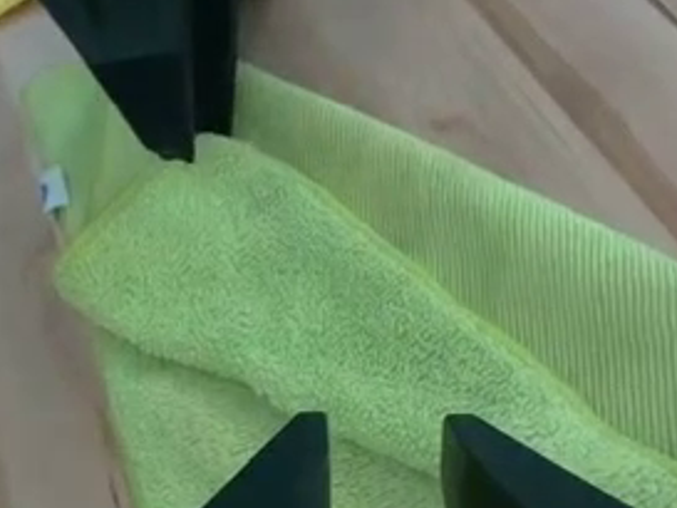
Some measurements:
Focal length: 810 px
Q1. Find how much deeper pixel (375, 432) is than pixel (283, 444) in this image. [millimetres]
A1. Approx. 140 mm.

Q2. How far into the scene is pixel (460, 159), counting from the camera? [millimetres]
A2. Approx. 267 mm.

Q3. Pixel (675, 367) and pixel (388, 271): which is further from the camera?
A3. Pixel (388, 271).

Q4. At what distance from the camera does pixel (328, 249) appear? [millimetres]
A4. Approx. 268 mm.

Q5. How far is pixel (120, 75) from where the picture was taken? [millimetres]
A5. Approx. 235 mm.

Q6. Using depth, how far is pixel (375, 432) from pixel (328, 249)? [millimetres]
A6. Approx. 65 mm.

